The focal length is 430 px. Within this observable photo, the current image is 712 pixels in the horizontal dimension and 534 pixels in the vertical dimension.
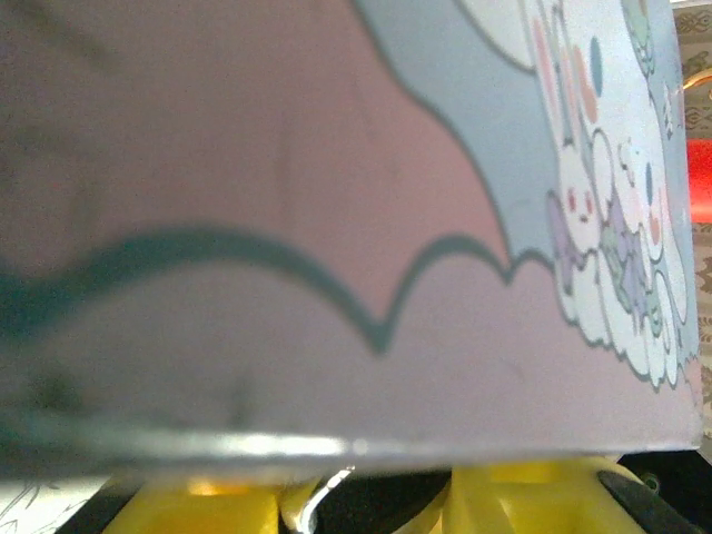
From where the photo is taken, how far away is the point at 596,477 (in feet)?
0.200

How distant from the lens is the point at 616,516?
5.3 cm

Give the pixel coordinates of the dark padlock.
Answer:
[384, 506]

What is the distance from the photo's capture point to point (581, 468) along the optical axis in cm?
6.3

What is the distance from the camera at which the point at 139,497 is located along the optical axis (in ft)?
0.194

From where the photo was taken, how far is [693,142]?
16.87 inches

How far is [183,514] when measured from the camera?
0.056m
